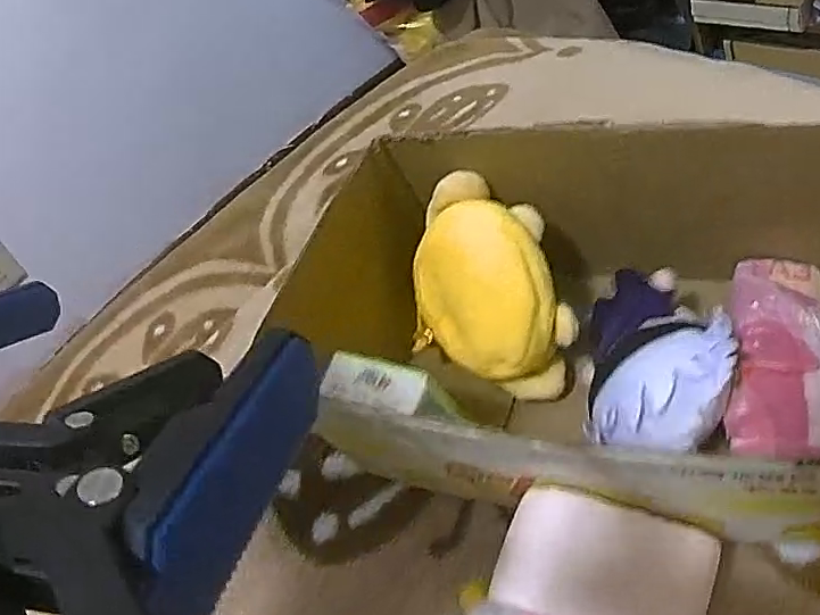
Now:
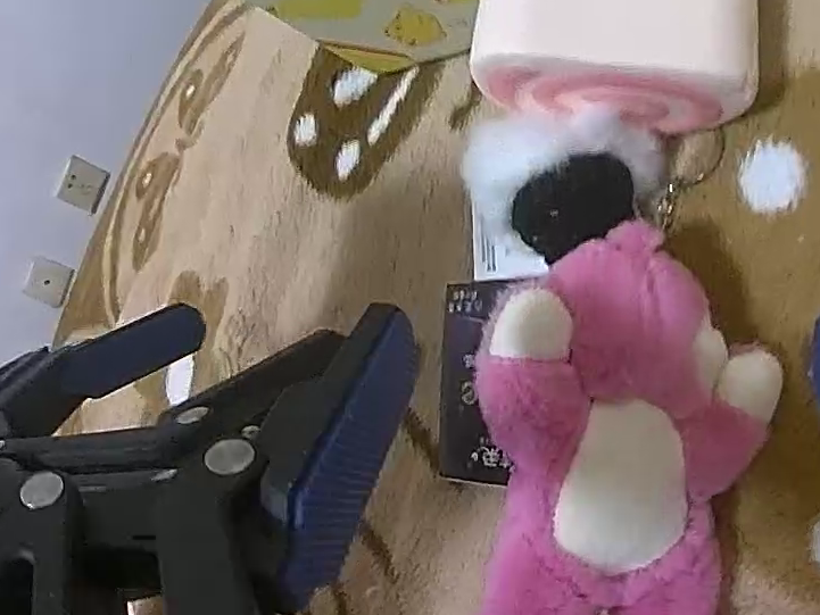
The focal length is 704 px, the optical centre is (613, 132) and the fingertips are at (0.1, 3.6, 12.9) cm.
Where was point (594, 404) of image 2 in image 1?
out of view
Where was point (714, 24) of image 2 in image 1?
[679, 614]
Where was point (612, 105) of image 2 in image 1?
out of view
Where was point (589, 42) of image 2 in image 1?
out of view
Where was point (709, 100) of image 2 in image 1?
out of view
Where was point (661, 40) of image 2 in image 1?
out of view
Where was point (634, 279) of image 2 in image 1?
out of view
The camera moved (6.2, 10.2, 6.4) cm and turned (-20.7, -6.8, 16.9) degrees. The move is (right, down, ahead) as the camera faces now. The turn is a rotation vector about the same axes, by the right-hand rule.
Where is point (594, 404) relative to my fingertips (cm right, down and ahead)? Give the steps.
In image 1: out of view, so can't triangulate
Depth: about 15.0 cm
Right of the camera: about -0.4 cm
Down from the camera: about 6.1 cm
Offset = (right, down, depth) - fingertips = (-0.4, 6.1, 15.0) - (0.1, 3.6, 12.9) = (-0.5, 2.5, 2.1) cm
Between the fingers? no
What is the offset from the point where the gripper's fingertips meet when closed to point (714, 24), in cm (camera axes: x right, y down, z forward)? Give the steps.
In image 1: (679, 614)
Lens distortion: too large to triangulate
Depth: about 18.7 cm
Right of the camera = (x - centre x) * depth / focal length = (714 - 613) * 18.7 / 704 = 2.7 cm
Down from the camera = (y - centre y) * depth / focal length = (24 - 132) * 18.7 / 704 = -2.9 cm
Offset = (right, down, depth) - fingertips = (2.7, -2.9, 18.7) - (0.1, 3.6, 12.9) = (2.6, -6.5, 5.8) cm
Between the fingers? no
